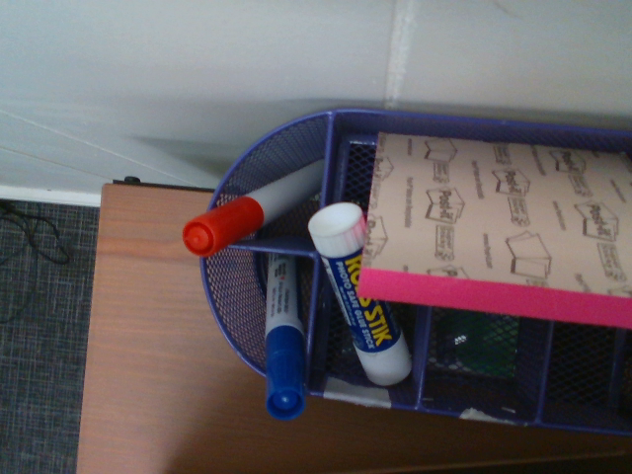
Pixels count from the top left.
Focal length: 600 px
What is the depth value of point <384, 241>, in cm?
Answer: about 17.3 centimetres
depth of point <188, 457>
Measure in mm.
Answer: about 307 millimetres
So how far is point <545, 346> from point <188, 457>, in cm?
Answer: about 19.3 centimetres
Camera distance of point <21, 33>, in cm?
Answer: about 17.9 centimetres
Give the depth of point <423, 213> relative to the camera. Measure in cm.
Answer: about 18.6 centimetres
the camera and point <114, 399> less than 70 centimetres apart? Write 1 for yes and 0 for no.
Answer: 1
